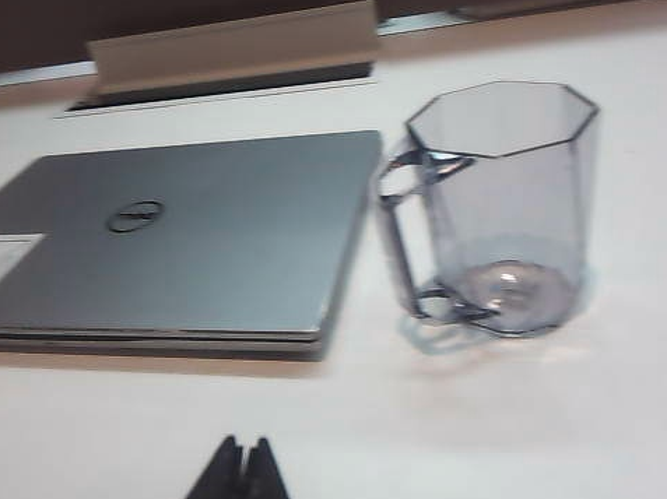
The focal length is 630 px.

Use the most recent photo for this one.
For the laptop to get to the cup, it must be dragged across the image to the right.
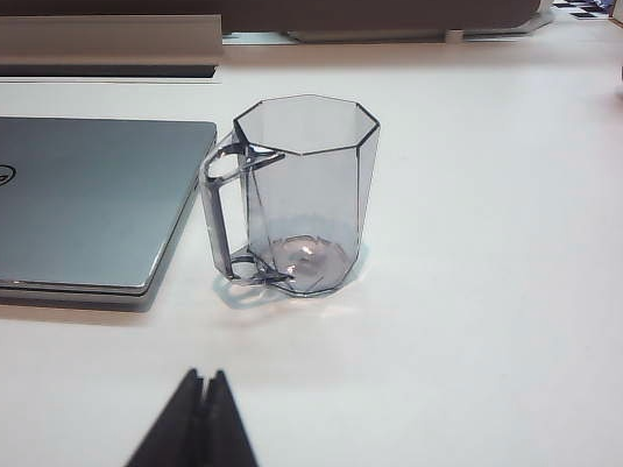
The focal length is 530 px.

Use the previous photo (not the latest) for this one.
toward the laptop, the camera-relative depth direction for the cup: farther
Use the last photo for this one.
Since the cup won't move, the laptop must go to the right in the image to meet it.
